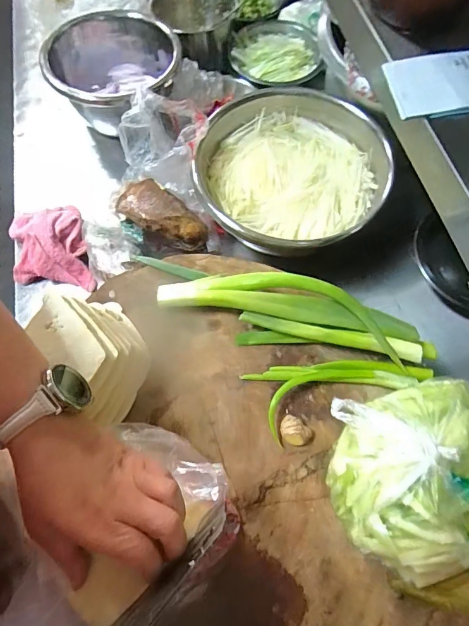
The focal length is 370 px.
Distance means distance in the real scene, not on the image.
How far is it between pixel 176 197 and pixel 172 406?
29.0 centimetres

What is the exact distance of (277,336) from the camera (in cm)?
39.2

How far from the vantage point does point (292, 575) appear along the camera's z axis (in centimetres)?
32.3

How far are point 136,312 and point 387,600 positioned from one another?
355mm

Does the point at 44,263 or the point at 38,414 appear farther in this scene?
the point at 44,263

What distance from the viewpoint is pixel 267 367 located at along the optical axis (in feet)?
1.281

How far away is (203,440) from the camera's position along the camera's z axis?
14.64 inches

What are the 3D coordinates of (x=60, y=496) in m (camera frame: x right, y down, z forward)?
(-0.113, 0.120, 0.244)

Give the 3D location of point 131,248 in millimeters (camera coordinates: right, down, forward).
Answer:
(-133, -83, 483)

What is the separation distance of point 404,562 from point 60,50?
30.76 inches

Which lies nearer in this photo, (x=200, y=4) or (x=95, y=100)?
(x=95, y=100)

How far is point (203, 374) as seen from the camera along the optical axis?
0.386 m

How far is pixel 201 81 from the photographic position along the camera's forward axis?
24.86 inches

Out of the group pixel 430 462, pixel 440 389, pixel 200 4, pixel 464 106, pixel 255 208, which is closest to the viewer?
pixel 430 462

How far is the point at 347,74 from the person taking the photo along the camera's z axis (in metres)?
0.511

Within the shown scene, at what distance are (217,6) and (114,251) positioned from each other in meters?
0.576

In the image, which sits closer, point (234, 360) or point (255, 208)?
point (234, 360)

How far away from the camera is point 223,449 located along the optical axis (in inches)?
14.34

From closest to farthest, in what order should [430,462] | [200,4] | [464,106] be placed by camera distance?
[430,462] → [464,106] → [200,4]

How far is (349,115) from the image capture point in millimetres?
552

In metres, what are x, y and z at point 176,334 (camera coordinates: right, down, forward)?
(-0.063, 0.024, 0.406)

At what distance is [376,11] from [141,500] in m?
0.560

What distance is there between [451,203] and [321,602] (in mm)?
486
